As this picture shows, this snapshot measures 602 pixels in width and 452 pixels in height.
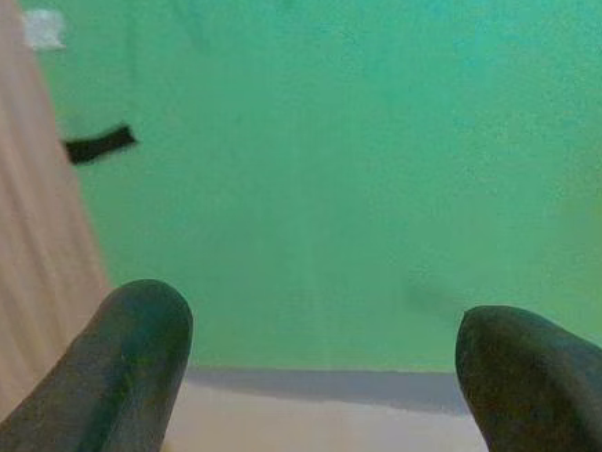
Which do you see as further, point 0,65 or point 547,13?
point 0,65

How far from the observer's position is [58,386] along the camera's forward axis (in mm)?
65

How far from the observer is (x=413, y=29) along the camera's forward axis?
32.6 cm

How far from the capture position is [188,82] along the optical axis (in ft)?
1.20

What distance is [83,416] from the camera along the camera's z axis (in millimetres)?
61

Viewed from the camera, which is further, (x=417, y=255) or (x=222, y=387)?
(x=222, y=387)

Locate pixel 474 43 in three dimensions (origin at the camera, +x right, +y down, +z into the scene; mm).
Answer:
(95, -100, 321)

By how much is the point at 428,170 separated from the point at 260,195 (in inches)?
4.33

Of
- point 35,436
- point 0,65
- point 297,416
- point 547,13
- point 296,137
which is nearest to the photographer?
point 35,436

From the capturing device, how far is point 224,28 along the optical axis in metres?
0.35

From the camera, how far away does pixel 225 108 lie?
366 mm

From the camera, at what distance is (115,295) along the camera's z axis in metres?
0.09

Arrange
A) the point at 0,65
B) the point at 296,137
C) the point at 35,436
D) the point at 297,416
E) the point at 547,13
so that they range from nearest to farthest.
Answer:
1. the point at 35,436
2. the point at 547,13
3. the point at 296,137
4. the point at 297,416
5. the point at 0,65

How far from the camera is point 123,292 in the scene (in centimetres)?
9.4

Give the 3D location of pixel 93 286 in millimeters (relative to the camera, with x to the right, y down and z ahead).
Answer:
(-235, 69, 625)

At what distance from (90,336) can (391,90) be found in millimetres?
290

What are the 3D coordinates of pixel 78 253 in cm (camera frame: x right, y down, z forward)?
(-24.7, 3.1, 61.4)

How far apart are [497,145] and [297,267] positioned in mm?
149

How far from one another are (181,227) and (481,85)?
216 millimetres

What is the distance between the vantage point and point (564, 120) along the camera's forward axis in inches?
12.63

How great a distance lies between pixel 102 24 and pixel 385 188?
0.690 ft

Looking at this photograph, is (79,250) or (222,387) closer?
(222,387)
